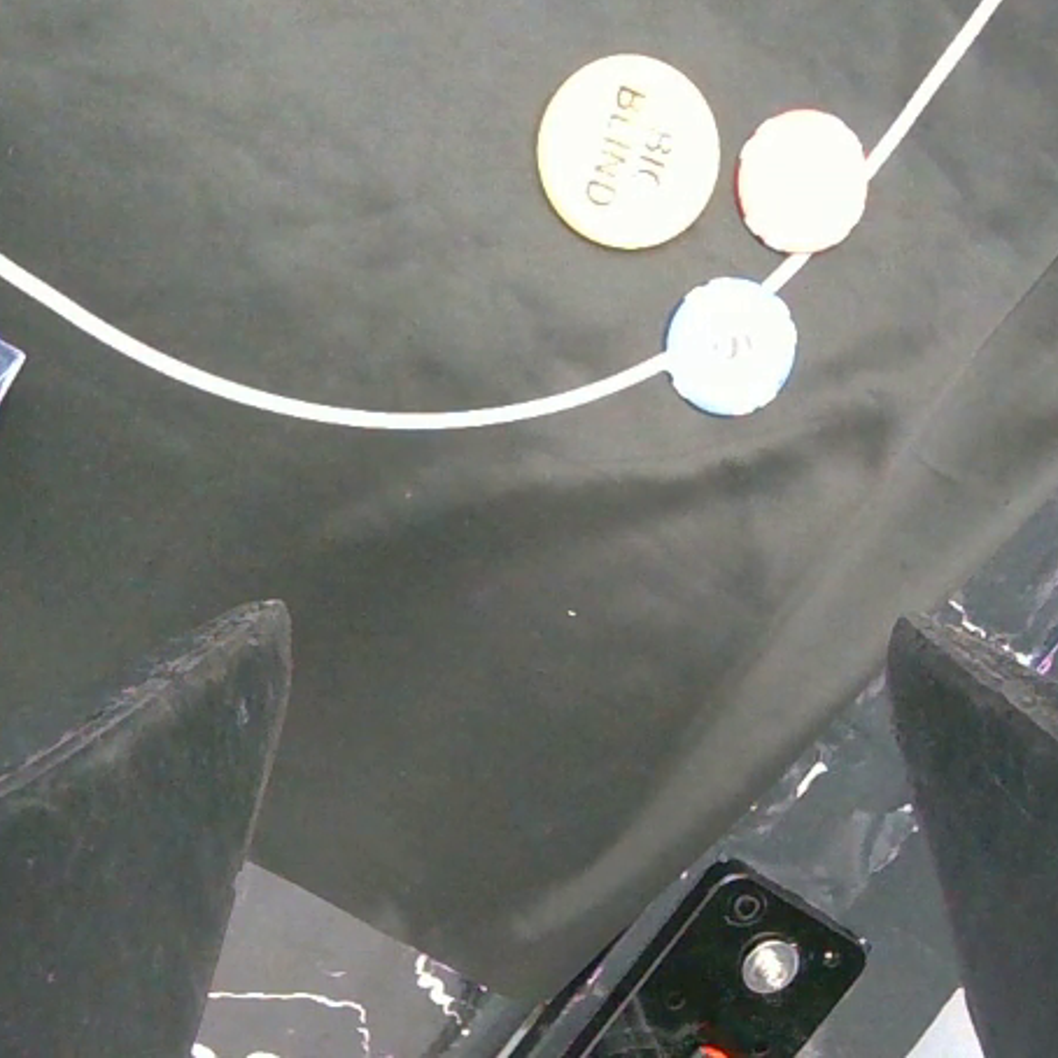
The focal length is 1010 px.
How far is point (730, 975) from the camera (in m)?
0.347
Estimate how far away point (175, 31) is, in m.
0.249
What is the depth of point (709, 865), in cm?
33.9
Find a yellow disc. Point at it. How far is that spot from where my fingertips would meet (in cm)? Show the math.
Where the fingertips would meet: pixel (583, 628), depth ≈ 14.9 cm
Yellow disc: pixel (628, 138), depth ≈ 27.5 cm
Ahead = object depth - fingertip depth = 27.5 - 14.9 = 12.6 cm
Right of the fingertips ≈ 1.0 cm
Down from the fingertips ≈ -11.9 cm
Total distance = √(ahead² + right² + down²) = √(12.6² + 1.0² + (-11.9)²) = 17.4 cm
